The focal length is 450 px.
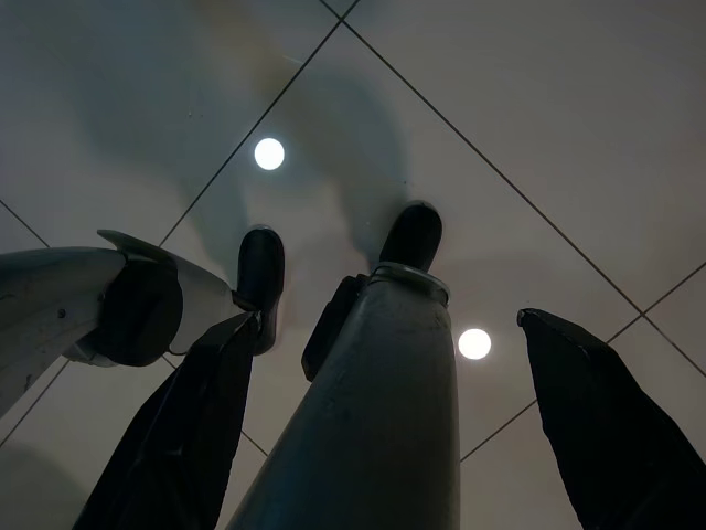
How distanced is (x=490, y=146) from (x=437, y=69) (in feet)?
0.42

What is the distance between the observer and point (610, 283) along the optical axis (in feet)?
2.02

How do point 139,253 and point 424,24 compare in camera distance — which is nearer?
point 139,253

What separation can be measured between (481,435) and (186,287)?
0.52m

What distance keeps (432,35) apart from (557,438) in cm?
60.3

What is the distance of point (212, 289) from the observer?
417 mm

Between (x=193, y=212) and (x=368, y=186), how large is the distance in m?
0.28

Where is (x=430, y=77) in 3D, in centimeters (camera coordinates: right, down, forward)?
(10.9, -25.0, 59.8)

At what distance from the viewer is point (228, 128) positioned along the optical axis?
0.65m

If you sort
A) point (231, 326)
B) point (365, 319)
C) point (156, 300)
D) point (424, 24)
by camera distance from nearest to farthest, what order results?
point (231, 326) → point (365, 319) → point (156, 300) → point (424, 24)

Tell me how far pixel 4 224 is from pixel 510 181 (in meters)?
0.82

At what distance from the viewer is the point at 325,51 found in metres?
0.61

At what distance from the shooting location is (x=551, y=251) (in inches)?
24.36

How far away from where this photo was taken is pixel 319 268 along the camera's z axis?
675mm

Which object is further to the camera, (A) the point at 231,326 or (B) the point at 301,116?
(B) the point at 301,116

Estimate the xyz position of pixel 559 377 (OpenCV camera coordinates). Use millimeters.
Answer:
(45, 25, 95)

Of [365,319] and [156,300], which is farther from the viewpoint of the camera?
[156,300]

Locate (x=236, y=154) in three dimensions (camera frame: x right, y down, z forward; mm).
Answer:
(-171, -160, 658)

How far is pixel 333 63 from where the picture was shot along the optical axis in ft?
2.01

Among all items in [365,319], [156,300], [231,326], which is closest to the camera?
[231,326]

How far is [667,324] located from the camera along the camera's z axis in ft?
2.02

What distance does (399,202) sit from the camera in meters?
0.64

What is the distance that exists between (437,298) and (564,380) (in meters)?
0.18
